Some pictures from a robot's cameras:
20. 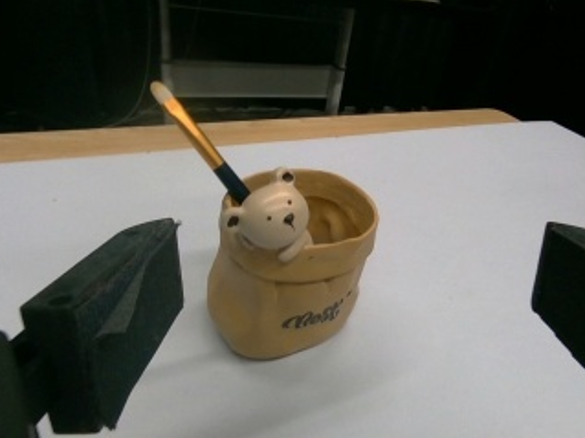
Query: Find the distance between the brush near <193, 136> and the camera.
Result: 17.9 cm
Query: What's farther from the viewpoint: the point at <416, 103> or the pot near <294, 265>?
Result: the point at <416, 103>
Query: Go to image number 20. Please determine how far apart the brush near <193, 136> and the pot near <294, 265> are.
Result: 7.2 cm
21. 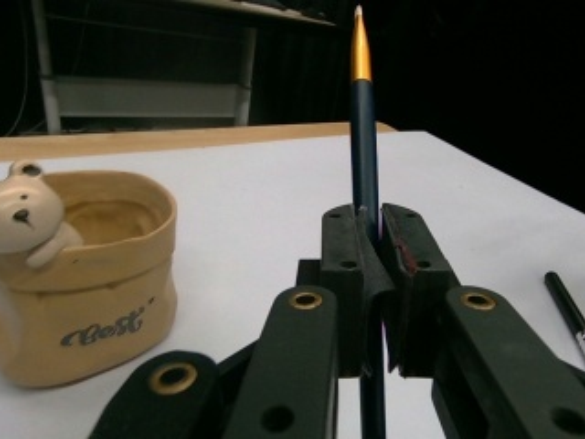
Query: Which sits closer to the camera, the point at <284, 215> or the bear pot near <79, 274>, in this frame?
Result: the bear pot near <79, 274>
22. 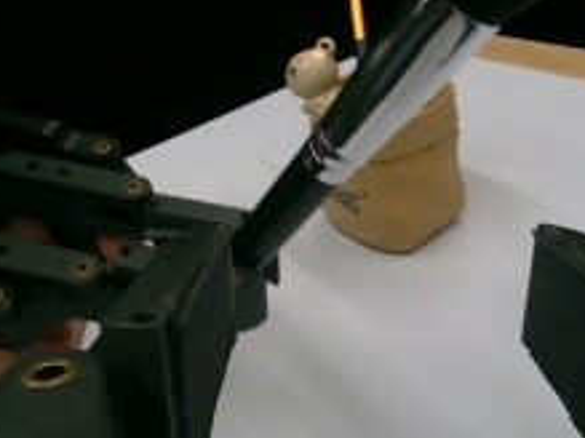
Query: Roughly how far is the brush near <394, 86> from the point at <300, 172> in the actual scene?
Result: 3.1 cm
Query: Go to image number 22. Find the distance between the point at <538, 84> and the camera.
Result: 43.9 cm
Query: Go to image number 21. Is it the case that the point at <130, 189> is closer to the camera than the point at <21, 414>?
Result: no
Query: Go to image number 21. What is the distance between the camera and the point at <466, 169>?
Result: 54.0 cm
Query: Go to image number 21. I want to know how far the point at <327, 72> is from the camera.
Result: 224.5 cm
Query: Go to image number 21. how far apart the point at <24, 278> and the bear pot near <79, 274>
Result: 1.8 cm
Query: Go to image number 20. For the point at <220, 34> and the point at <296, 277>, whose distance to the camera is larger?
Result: the point at <220, 34>
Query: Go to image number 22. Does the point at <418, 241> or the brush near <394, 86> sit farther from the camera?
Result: the point at <418, 241>
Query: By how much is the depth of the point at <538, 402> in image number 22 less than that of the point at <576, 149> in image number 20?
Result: 31.0 cm
